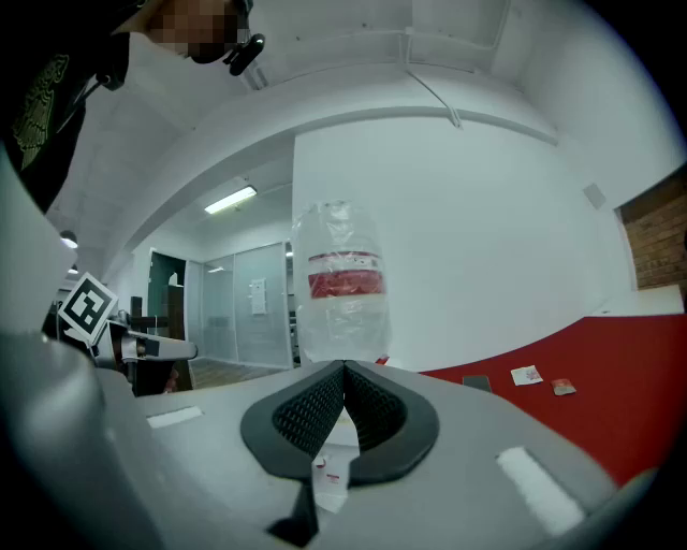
What's the depth to the bottle at (340, 284)?
1. 19 centimeters 2. 60 centimeters 3. 34 centimeters 4. 106 centimeters
3
Hey, which is nearer the camera, the spot at pixel (393, 175) or the spot at pixel (376, 326)?
1. the spot at pixel (376, 326) 2. the spot at pixel (393, 175)
1
Estimate the camera's range to the spot at pixel (284, 231).
1. 282 centimeters 2. 471 centimeters 3. 168 centimeters
1
Quick one: depth of the spot at pixel (233, 321)?
1. 99 centimeters 2. 140 centimeters 3. 282 centimeters 4. 199 centimeters
3
